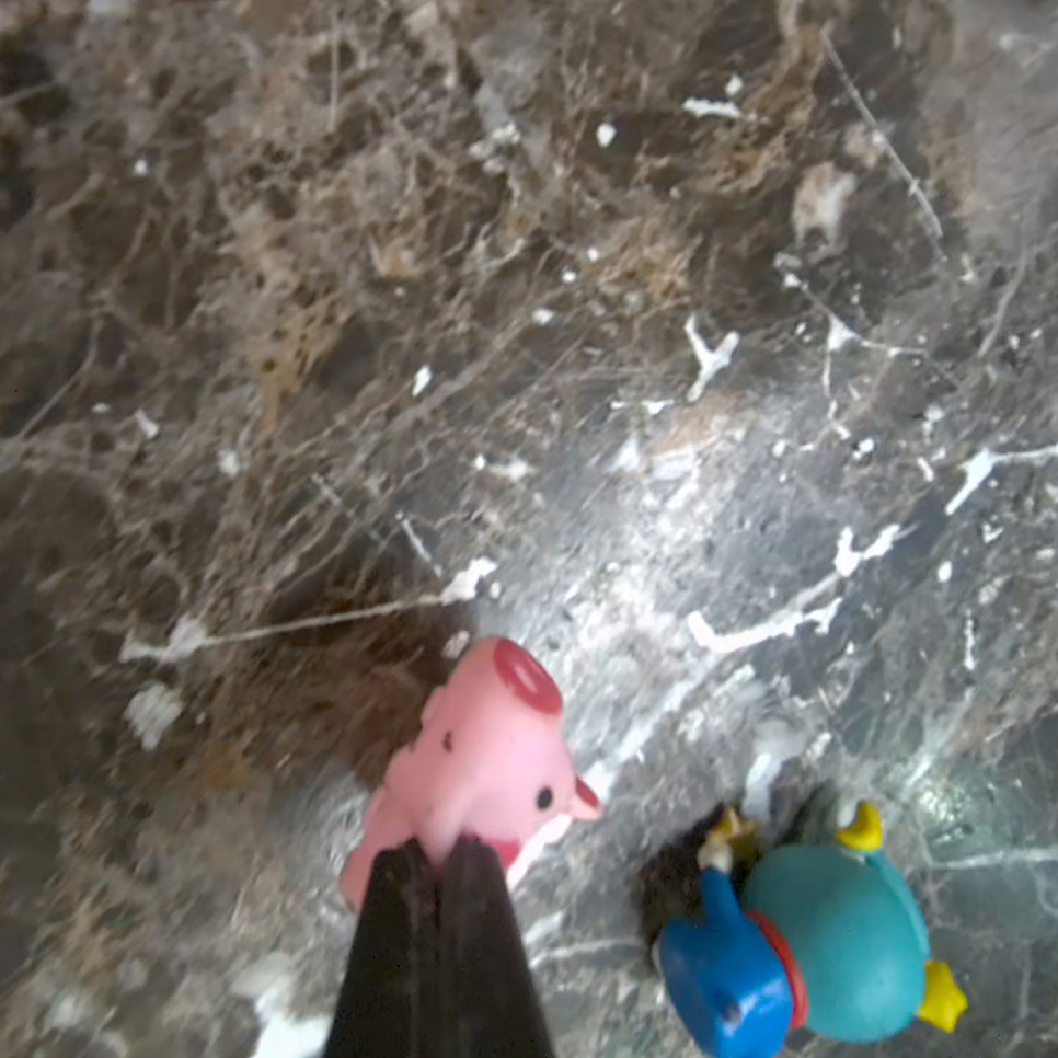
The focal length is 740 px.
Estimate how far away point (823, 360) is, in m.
0.139
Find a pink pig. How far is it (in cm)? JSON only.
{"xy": [486, 777], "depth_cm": 9.6}
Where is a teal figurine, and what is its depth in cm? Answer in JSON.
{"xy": [801, 950], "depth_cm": 12.4}
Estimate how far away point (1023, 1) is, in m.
0.141
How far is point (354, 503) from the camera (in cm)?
12.5
